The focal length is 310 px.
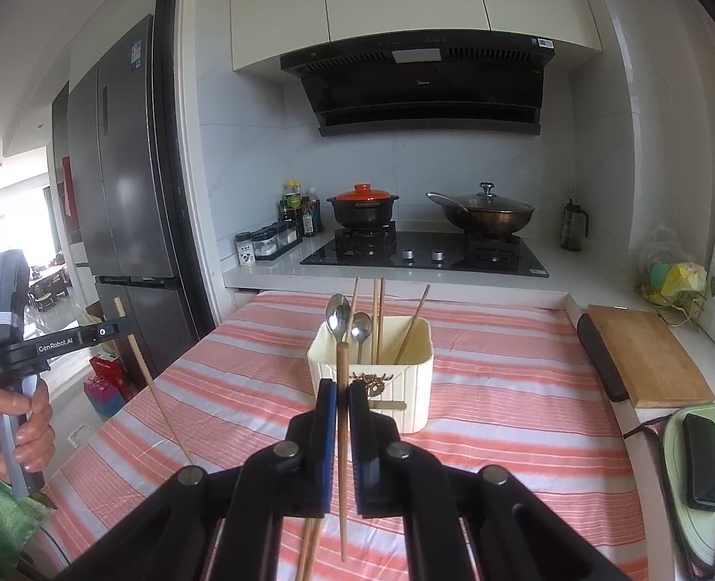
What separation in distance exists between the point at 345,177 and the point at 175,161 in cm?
74.2

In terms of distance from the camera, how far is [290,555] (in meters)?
0.240

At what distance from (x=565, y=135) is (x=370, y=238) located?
0.946m

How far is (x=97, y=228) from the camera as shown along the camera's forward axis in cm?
106.2

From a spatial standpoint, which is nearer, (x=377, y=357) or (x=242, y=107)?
(x=377, y=357)

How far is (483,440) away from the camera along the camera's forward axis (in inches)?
14.77

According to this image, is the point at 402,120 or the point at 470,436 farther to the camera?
the point at 402,120

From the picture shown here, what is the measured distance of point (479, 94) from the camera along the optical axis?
88.7cm

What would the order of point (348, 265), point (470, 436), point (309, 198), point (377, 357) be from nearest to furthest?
point (470, 436)
point (377, 357)
point (348, 265)
point (309, 198)

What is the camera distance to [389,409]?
15.34 inches

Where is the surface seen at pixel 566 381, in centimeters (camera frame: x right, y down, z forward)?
(38.6, 15.9, 45.7)

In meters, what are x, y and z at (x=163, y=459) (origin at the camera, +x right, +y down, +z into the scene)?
(-0.294, 0.256, 0.353)

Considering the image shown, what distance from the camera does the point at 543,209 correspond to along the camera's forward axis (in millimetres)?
1097

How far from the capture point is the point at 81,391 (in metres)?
1.469

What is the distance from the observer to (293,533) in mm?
268

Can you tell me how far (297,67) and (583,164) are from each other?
1.109 meters

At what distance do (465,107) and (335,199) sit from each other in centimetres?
60.3

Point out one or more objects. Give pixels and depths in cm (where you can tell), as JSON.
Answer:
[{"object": "phone", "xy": [703, 454]}, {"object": "stove", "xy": [422, 254], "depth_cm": 97.8}, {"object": "wooden cutting board", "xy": [649, 355]}, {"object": "cream utensil holder", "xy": [399, 368], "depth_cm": 36.5}, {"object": "fridge", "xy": [128, 208], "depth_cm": 93.2}]
